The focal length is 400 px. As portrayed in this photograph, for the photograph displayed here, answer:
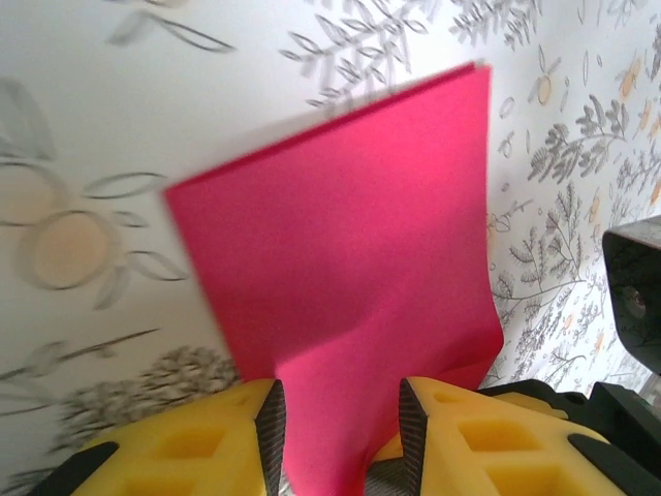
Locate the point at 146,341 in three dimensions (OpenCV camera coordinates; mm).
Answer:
(-34, 17, 71)

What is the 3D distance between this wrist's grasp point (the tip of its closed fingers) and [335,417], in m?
0.023

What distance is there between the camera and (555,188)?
17.0 cm

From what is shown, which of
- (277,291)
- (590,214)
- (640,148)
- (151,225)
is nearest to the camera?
(151,225)

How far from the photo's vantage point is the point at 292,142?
80mm

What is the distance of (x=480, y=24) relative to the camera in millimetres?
109

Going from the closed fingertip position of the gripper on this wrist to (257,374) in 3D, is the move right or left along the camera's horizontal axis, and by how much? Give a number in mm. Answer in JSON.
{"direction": "left", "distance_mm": 19}

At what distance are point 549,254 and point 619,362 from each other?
273 mm

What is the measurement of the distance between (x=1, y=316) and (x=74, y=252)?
0.042 feet

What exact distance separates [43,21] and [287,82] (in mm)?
38

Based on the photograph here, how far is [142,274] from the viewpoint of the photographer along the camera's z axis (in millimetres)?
68

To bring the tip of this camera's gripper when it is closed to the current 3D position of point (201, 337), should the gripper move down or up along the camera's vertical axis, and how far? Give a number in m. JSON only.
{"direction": "up", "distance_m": 0.017}

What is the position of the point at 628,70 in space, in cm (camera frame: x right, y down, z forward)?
(14.2, -8.6, 19.1)

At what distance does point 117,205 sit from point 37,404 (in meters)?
0.034

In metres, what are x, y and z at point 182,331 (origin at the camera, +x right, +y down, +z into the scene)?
(-0.029, 0.016, 0.075)

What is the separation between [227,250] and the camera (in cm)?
7.7

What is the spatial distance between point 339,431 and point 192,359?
0.185 feet

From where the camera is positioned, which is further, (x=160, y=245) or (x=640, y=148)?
(x=640, y=148)

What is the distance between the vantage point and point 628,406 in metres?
0.127

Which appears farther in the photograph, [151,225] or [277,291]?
[277,291]

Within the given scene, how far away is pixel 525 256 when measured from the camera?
0.554 feet

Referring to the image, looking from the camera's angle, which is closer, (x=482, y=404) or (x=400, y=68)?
(x=482, y=404)

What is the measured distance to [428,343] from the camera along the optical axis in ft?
0.442

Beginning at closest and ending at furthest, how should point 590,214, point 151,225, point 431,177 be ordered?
point 151,225, point 431,177, point 590,214

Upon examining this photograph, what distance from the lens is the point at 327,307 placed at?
0.322 ft

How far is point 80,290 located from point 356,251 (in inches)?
2.32

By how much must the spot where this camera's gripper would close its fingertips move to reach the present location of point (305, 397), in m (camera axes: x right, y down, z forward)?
(-0.009, 0.004, 0.009)
